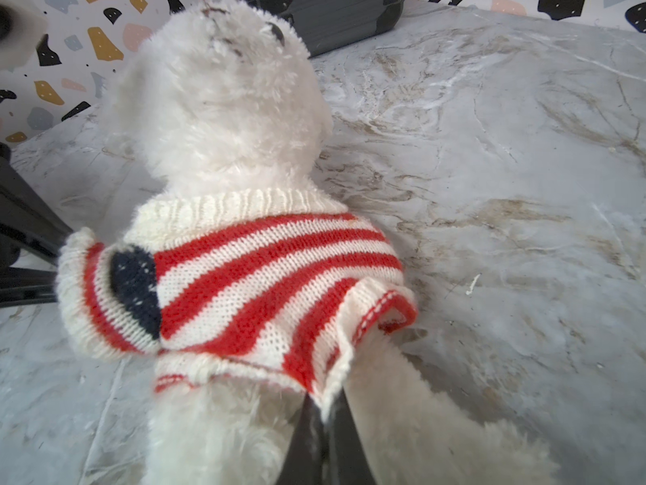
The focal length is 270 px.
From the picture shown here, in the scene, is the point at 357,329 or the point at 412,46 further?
the point at 412,46

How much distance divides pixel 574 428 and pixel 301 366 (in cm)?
15.8

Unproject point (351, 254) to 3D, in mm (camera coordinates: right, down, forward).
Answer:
(13, 5, 122)

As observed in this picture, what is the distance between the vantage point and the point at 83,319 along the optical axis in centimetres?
11.5

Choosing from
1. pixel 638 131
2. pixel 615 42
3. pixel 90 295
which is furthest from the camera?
pixel 615 42

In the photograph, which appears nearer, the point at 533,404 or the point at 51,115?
the point at 533,404

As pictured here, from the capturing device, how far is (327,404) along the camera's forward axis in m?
0.081

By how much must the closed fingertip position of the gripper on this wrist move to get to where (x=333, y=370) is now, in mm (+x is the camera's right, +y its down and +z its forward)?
(4, -12, -9)

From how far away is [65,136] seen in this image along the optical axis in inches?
16.86

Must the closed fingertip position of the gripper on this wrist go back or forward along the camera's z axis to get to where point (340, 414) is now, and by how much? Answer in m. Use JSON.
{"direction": "back", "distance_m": 0.018}

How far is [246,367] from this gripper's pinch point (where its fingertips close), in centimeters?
2.8

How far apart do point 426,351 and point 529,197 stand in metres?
0.151

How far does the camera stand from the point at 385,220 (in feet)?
0.764

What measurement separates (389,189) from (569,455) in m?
0.196

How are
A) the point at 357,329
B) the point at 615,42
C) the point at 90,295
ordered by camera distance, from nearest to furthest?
the point at 357,329 < the point at 90,295 < the point at 615,42

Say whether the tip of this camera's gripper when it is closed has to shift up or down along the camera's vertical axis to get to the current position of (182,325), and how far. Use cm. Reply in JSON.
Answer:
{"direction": "up", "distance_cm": 2.0}

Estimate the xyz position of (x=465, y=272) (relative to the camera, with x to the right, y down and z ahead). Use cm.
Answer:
(10.3, 2.0, 19.7)

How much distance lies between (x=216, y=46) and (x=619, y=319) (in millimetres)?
262

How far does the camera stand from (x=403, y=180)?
0.837 ft

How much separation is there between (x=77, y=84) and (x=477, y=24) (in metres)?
0.684

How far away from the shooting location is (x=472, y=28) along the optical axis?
391 millimetres

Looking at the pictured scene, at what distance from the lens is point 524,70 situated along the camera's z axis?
31.5 cm

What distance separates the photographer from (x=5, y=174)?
0.131 m

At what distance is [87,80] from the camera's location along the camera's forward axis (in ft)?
1.651

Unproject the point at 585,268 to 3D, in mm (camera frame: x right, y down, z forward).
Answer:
(178, 17, 184)

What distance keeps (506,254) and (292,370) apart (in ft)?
0.608

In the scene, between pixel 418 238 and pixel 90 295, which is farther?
pixel 418 238
